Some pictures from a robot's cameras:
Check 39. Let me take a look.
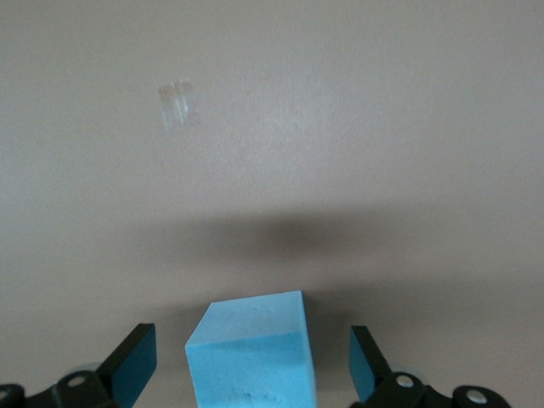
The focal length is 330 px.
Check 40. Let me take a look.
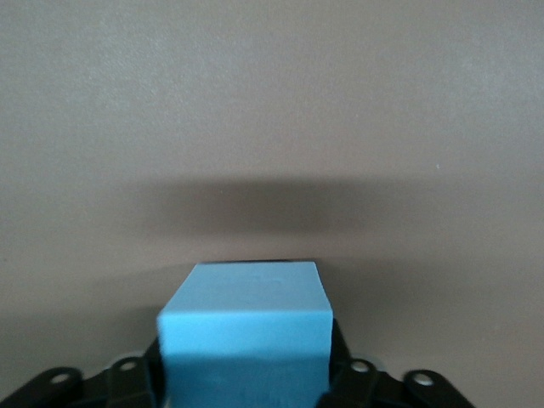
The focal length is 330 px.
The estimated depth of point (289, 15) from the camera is 149 mm.
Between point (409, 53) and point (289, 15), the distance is 60 mm.
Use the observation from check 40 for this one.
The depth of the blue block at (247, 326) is 117 mm.
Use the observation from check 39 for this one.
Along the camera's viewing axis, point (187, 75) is 196 mm out.
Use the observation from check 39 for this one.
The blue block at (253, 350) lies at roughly 144 mm from the camera.
